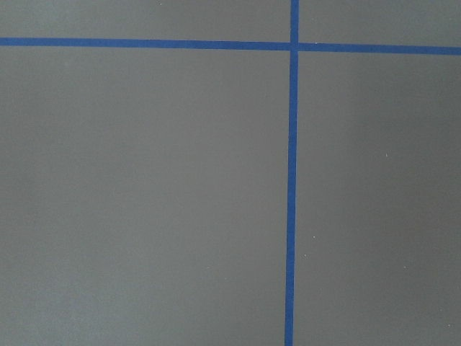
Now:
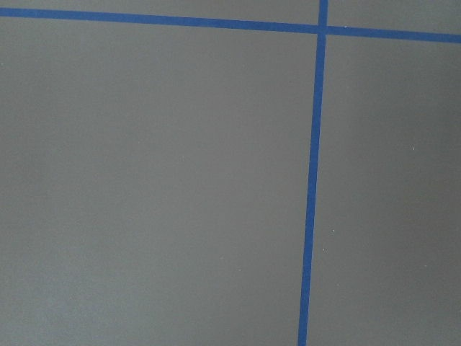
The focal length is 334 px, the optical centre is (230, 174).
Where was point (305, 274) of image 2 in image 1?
[288, 280]
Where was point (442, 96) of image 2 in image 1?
[411, 104]
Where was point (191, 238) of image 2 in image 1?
[177, 250]
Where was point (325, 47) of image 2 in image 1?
[298, 62]
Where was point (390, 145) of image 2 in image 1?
[364, 153]
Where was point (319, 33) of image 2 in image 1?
[291, 50]
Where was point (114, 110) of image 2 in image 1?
[99, 130]
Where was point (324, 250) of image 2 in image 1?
[306, 256]
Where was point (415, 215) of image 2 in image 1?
[392, 218]
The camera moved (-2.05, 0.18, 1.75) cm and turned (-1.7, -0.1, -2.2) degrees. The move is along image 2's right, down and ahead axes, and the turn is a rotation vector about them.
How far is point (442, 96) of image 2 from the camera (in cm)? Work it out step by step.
In image 1: (411, 104)
Lens distortion: small
Without the rotation = (411, 104) rotated by (1.7, 0.1, 2.2) degrees = (416, 101)
Parallax in x = 416 - 442 = -26 px
Pixels from centre = 416 - 230 = 186 px
Depth = (focal length * move right - pixels from centre * move ahead) / parallax = (334 * (-2.05) - 186 * 1.75) / (-26) = (-684.7 - 325.5) / (-26) = -1010.2 / (-26) = 38.9 cm
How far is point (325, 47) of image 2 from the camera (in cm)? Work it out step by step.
In image 1: (298, 62)
Lens distortion: small
Without the rotation = (298, 62) rotated by (1.7, 0.1, 2.2) degrees = (304, 54)
Parallax in x = 304 - 325 = -21 px
Pixels from centre = 304 - 230 = 74 px
Depth = (focal length * move right - pixels from centre * move ahead) / parallax = (334 * (-2.05) - 74 * 1.75) / (-21) = (-684.7 - 129.5) / (-21) = -814.2 / (-21) = 38.8 cm
